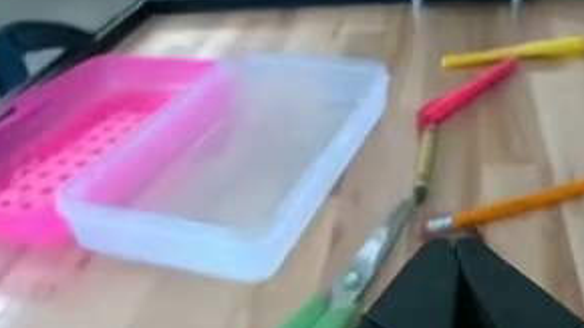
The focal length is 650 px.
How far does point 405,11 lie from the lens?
2.251ft

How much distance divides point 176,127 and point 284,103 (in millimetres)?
89

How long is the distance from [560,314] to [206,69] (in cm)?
49.6

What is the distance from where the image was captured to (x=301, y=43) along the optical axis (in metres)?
0.649

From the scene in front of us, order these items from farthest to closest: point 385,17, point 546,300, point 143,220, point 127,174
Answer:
point 385,17
point 127,174
point 143,220
point 546,300

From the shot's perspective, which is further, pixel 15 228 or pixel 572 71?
pixel 572 71

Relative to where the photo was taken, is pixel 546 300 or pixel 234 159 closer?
pixel 546 300

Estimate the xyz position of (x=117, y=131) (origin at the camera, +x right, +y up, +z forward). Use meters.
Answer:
(-0.129, 0.025, 0.524)

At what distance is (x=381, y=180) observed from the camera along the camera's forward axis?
41.3 centimetres

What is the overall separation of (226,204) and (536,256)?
18.9 cm

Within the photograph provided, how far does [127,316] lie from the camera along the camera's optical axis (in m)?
0.342

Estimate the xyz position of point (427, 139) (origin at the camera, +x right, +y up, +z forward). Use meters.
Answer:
(0.093, 0.017, 0.436)

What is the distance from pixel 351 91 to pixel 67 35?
314 mm

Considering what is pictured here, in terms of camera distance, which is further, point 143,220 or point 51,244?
point 51,244

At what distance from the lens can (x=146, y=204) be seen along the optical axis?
1.402 feet

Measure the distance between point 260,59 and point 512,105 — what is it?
199mm

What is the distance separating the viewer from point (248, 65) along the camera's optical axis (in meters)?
0.527

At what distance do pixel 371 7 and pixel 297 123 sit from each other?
0.279 metres

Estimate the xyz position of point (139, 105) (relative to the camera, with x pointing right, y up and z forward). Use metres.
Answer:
(-0.121, 0.048, 0.561)

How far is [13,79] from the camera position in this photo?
0.665 meters

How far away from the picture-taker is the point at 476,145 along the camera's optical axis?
432mm

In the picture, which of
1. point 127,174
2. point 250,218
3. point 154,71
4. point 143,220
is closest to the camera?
point 143,220

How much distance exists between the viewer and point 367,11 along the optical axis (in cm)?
70.3
